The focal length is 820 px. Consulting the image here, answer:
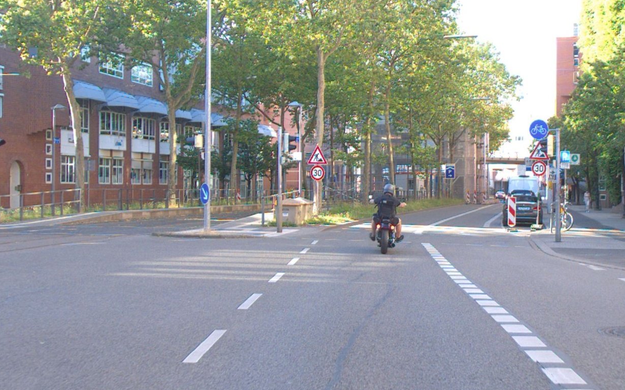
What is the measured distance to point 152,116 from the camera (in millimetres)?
77060

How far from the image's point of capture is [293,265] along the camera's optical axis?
15740mm

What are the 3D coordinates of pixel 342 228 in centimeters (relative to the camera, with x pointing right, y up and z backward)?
(108, -117, -2966)

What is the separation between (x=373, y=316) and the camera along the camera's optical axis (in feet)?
30.4

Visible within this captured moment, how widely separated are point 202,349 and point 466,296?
4.77 metres

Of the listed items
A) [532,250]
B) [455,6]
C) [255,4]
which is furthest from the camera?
[455,6]

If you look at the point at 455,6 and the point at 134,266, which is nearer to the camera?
the point at 134,266

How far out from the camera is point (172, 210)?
42858 millimetres

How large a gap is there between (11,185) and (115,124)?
1408 cm

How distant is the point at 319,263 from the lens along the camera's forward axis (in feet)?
53.6

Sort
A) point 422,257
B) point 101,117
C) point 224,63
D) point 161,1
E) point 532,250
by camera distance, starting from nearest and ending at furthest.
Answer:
1. point 422,257
2. point 532,250
3. point 161,1
4. point 224,63
5. point 101,117

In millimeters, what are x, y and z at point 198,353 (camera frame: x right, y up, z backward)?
(-991, -1328, -7340)

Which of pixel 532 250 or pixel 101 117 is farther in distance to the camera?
pixel 101 117

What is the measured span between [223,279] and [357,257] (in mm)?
5050

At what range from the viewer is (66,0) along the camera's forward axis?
35.5m

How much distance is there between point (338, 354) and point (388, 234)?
11285 millimetres

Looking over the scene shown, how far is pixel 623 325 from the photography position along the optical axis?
8551 mm

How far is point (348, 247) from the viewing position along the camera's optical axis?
20798 mm

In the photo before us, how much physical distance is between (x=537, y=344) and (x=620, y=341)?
86 cm

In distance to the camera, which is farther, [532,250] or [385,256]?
[532,250]

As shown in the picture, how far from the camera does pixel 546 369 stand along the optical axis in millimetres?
6536

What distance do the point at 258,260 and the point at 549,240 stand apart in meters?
11.3

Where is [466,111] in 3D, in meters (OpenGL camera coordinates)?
(14.86, 7.67, -78.11)
